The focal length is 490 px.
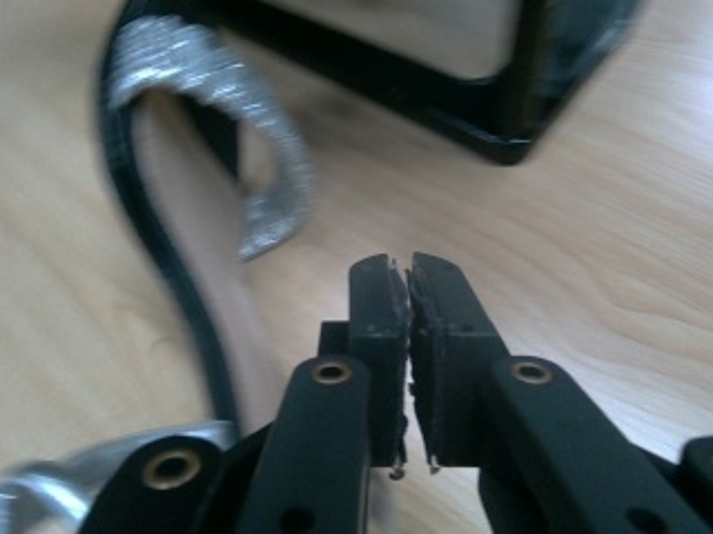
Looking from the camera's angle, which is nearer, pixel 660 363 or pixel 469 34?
pixel 660 363

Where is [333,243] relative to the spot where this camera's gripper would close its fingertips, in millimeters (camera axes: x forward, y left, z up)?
(110, 20, 17)

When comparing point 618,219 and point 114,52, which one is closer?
point 114,52

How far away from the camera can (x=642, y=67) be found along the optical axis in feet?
0.805

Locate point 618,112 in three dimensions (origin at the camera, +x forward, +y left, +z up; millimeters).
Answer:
(234, -128, 76)

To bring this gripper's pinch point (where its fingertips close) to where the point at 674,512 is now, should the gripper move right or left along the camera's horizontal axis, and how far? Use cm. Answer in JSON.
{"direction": "right", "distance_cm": 2.1}

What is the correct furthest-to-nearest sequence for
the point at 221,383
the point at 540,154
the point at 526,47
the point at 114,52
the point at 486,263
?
the point at 540,154 > the point at 486,263 > the point at 526,47 > the point at 114,52 > the point at 221,383

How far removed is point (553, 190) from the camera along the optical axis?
8.63 inches

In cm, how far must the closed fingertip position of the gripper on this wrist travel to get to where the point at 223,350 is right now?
6.4

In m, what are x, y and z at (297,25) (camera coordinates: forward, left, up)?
(0.287, 0.035, 0.144)

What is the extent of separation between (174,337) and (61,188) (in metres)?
0.123

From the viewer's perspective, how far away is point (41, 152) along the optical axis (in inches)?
11.06

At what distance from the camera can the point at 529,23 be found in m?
0.177

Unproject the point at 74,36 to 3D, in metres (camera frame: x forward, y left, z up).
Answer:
(0.332, 0.194, 0.159)

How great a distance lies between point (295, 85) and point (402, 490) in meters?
0.218

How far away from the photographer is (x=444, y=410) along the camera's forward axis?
7.7 cm

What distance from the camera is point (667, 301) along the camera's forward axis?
18.8cm

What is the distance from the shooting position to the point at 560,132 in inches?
9.21

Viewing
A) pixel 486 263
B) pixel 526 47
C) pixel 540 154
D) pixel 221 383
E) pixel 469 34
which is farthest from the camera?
pixel 469 34

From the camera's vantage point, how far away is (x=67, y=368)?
211mm

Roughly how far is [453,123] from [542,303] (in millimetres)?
97

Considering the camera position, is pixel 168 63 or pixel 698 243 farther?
pixel 698 243

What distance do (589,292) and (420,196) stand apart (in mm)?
85

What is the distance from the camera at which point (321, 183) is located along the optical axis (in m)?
0.240

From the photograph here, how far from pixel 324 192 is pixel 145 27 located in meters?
0.103

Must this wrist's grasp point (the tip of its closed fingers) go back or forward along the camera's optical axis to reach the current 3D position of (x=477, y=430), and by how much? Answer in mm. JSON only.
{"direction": "back", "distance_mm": 36}

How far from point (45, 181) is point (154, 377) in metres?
0.145
